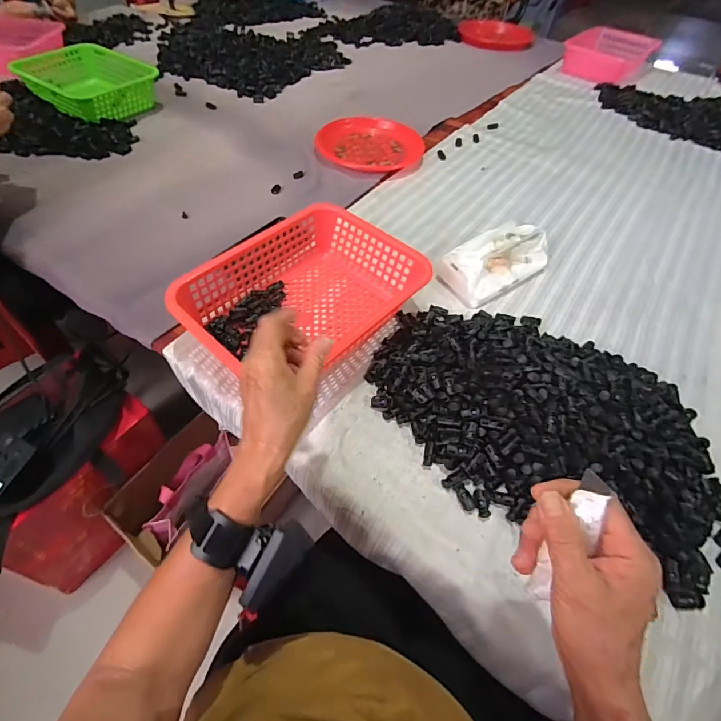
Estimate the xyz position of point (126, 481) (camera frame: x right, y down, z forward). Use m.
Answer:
(-0.430, 0.218, 0.752)

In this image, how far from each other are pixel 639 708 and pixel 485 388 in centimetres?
28.3

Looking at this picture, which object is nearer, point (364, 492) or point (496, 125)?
point (364, 492)

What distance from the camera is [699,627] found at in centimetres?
43.9

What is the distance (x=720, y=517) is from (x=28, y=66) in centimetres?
141.5

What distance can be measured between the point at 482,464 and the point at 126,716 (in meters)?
0.362

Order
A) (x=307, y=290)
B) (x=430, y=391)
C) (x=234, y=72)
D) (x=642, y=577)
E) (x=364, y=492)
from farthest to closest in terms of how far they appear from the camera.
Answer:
(x=234, y=72) > (x=307, y=290) > (x=430, y=391) > (x=364, y=492) > (x=642, y=577)

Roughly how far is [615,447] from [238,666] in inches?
16.83

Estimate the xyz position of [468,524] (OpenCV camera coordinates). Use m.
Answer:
(0.105, 0.163, 0.457)

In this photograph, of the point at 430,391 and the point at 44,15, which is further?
the point at 44,15

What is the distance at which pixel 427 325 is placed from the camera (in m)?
0.589

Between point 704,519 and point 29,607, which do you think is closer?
point 704,519

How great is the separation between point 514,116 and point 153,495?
3.865 ft

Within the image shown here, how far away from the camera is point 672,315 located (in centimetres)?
66.2

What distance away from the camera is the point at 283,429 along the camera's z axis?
341 mm

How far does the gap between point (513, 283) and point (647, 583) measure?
0.453m

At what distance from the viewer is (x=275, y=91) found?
99.4cm

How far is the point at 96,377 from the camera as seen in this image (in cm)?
70.0

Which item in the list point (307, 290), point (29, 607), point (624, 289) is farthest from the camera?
point (29, 607)

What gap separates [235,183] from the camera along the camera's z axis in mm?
747

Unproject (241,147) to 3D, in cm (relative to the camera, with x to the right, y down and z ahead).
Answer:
(-25.2, -44.6, 83.8)

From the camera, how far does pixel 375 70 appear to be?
1135 millimetres

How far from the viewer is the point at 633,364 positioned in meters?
0.591
